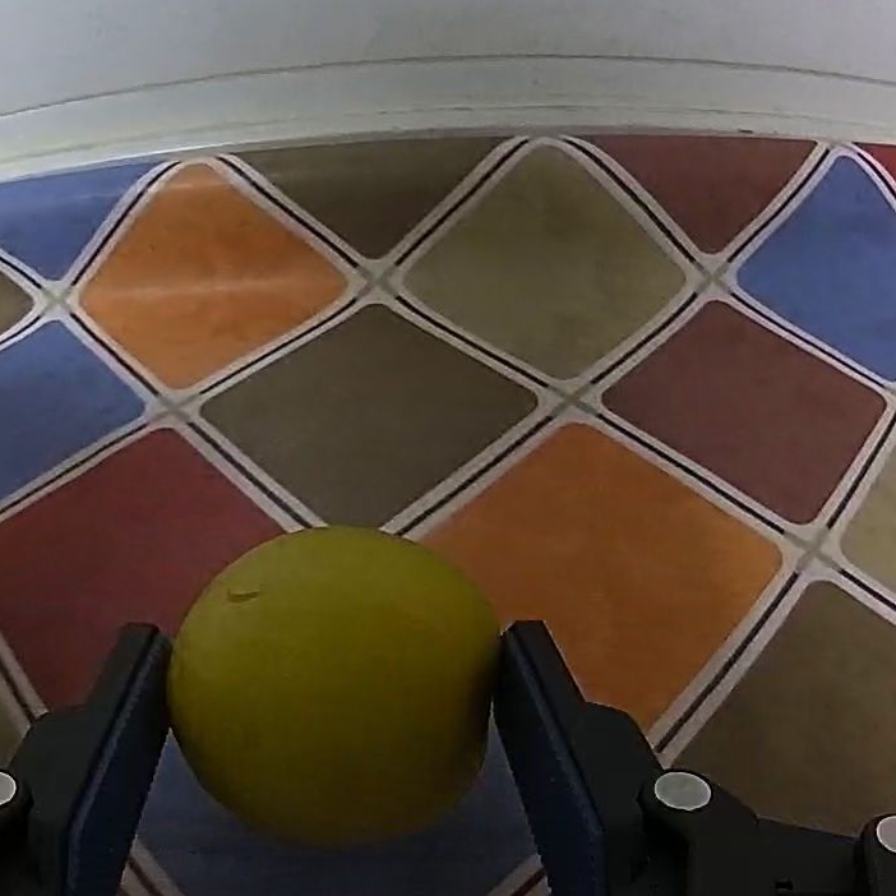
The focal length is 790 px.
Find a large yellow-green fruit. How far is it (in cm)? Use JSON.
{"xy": [332, 668], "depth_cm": 9.5}
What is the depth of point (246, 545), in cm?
18.2
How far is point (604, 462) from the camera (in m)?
0.188
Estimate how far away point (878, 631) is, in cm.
14.2
